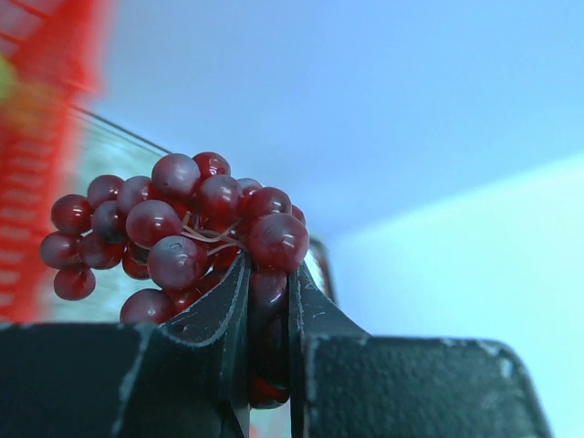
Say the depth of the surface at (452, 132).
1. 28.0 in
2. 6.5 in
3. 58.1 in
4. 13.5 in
1.
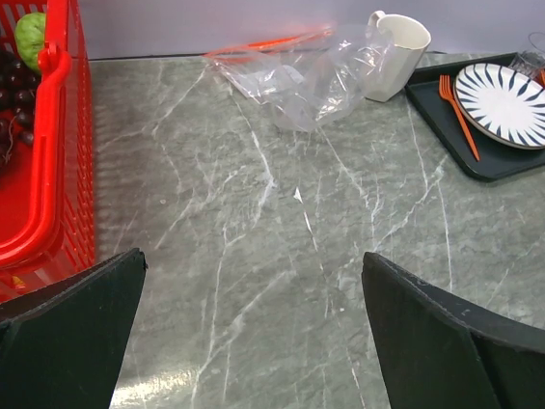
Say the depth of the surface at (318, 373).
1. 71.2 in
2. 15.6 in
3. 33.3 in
2.
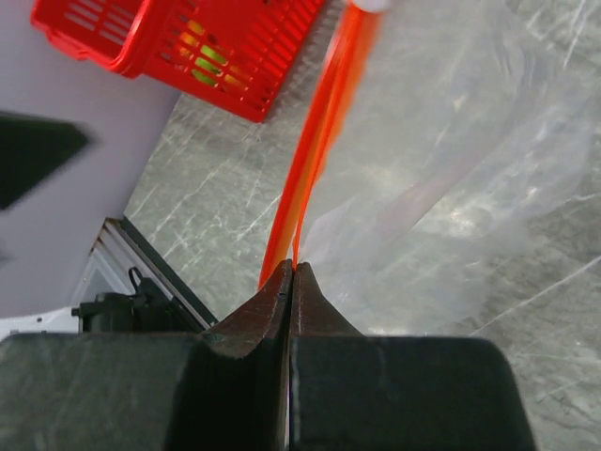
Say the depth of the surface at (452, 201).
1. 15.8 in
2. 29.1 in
1.
